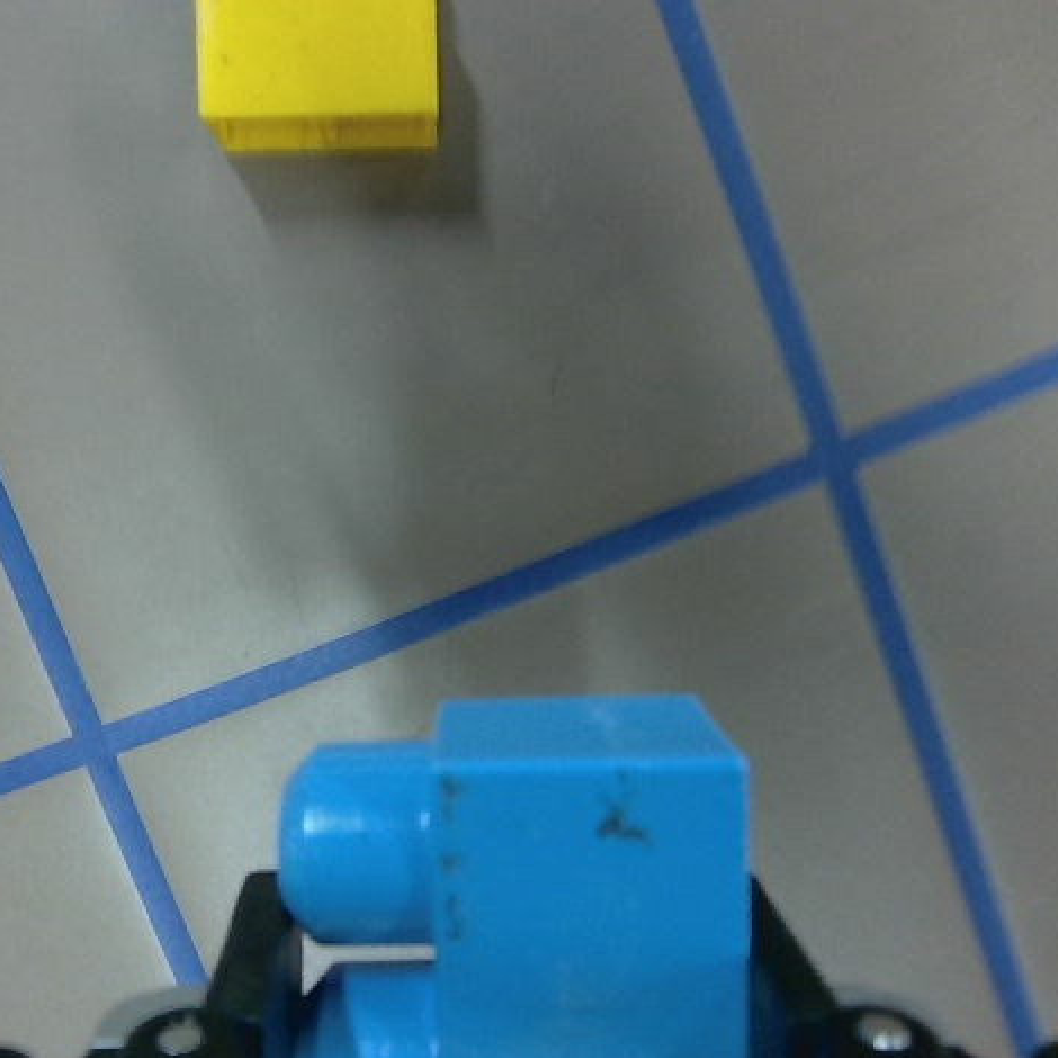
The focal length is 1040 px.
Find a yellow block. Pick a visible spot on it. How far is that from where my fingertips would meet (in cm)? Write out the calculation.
Where the fingertips would meet: pixel (512, 917), depth ≈ 16.0 cm
Yellow block: pixel (298, 73), depth ≈ 29.7 cm
Ahead = object depth − fingertip depth = 29.7 − 16.0 = 13.7 cm
Right of the fingertips ≈ -5.1 cm
Down from the fingertips ≈ -19.1 cm
Total distance = √(ahead² + right² + down²) = √(13.7² + (-5.1)² + (-19.1)²) = 24.1 cm
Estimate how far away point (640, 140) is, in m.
0.330
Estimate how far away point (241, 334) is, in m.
0.335
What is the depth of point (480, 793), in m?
0.129
